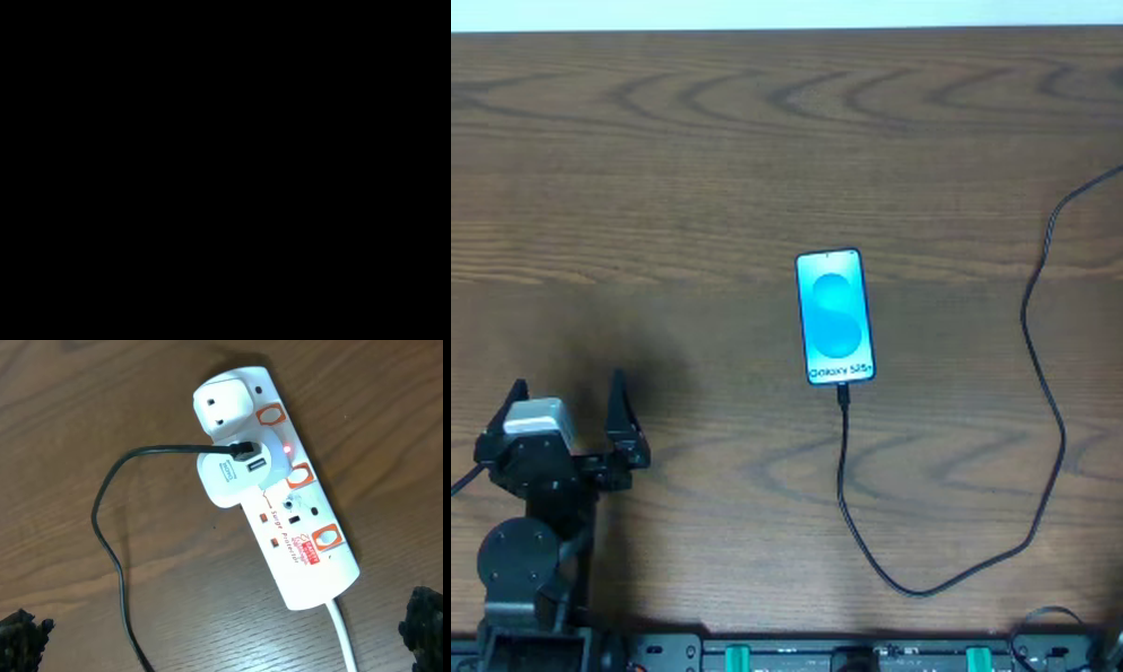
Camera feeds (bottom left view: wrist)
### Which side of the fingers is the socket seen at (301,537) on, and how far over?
right by 7.5 centimetres

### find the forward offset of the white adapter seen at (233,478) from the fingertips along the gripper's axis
approx. 18.5 centimetres

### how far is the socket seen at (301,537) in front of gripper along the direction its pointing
approx. 18.5 centimetres

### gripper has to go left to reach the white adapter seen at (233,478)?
no

